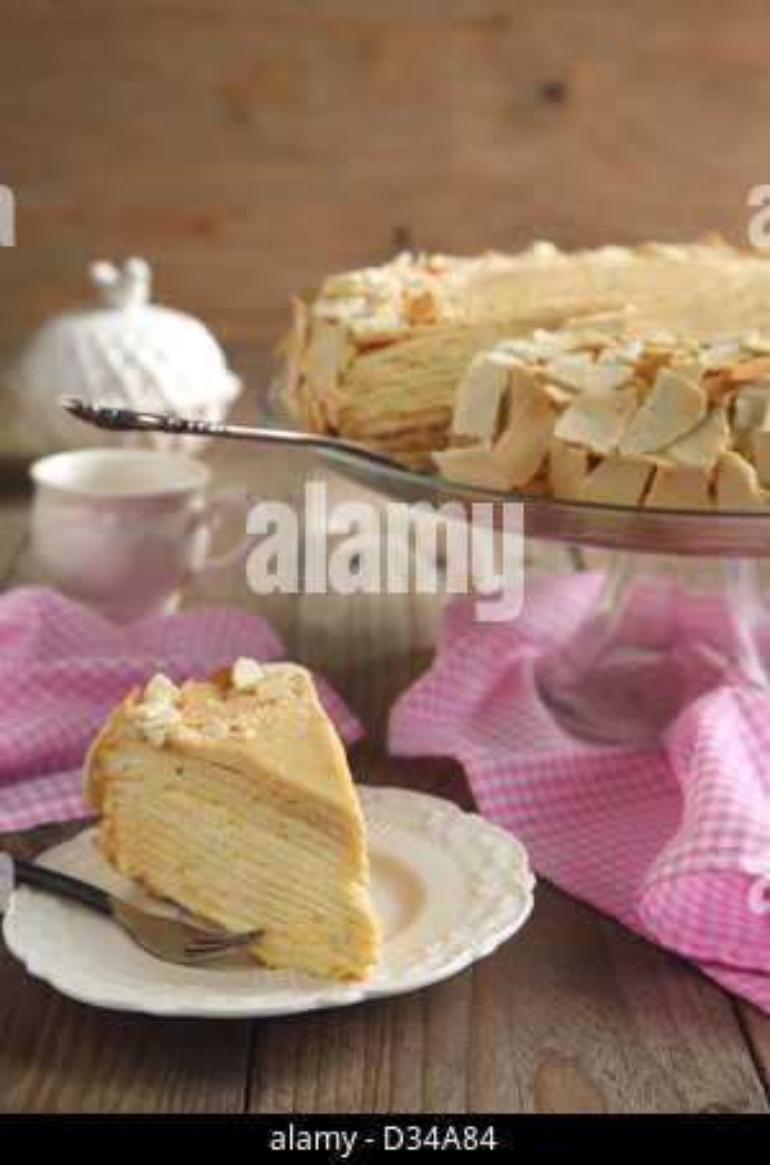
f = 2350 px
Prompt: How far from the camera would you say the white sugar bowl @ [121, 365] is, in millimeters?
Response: around 1436 mm

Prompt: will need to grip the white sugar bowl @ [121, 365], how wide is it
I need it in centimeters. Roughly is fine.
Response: around 11 cm

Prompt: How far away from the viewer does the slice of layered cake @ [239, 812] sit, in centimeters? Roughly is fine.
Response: around 87 cm

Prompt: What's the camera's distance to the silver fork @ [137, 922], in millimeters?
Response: around 862 mm

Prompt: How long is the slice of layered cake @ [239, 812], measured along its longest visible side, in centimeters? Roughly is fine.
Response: around 13 cm

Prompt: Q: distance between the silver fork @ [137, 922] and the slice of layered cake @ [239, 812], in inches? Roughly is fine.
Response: around 2 in

